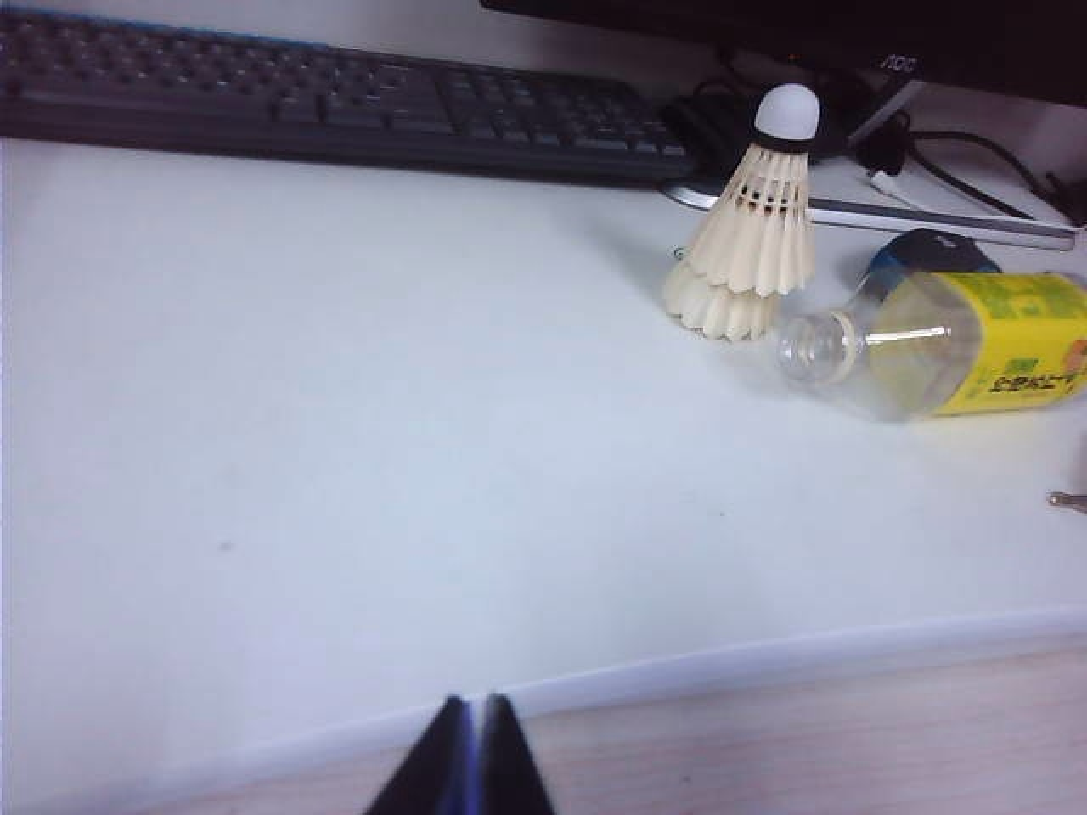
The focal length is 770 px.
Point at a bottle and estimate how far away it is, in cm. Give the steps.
Position in the image: (957, 340)
Edge pixels: (932, 272), (932, 413)
Apparent size = 413 − 272 = 141 px
Physical size ≈ 6.3 cm
Distance from the camera = focal length × physical size / apparent size = 770 × 6.3 / 141 = 34.4 cm
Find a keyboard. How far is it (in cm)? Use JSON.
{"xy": [92, 80], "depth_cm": 38.7}
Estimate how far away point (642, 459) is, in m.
0.298
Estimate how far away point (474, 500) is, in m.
0.264
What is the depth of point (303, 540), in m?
0.236
